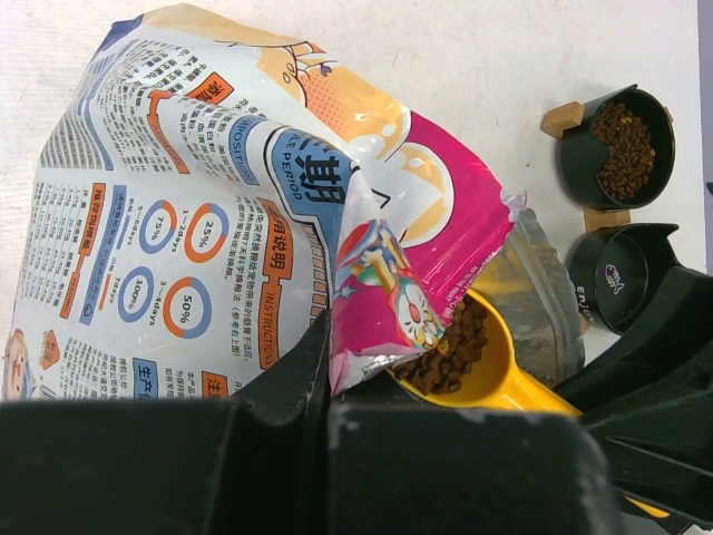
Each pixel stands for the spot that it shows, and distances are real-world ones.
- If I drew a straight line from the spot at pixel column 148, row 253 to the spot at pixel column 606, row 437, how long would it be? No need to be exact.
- 227 mm.
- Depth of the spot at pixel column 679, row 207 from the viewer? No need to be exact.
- 572 mm.
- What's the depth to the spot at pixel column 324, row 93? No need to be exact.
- 171 mm.
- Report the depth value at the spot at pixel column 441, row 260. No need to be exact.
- 142 mm.
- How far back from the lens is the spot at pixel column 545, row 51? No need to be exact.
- 488 mm.
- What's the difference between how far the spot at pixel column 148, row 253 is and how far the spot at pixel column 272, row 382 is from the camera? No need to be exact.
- 104 mm.
